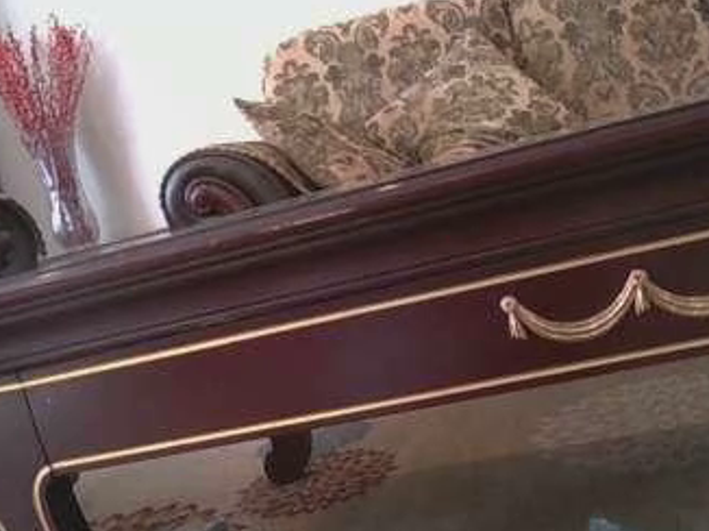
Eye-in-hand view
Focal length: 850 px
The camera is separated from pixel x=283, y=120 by 2.16 m.
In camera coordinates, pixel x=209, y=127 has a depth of 2.97 m.
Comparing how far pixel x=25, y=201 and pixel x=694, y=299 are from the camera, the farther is pixel x=25, y=201.
